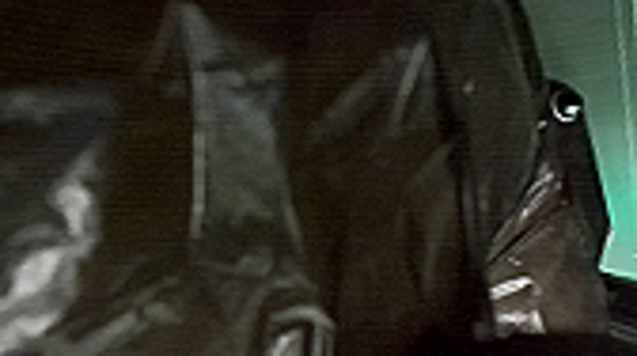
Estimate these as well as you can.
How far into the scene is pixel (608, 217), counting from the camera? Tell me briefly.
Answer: About 596 mm from the camera.
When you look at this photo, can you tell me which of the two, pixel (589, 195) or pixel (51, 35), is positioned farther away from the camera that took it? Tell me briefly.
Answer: Pixel (589, 195) is the more distant one.
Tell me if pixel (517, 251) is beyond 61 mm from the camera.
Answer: Yep
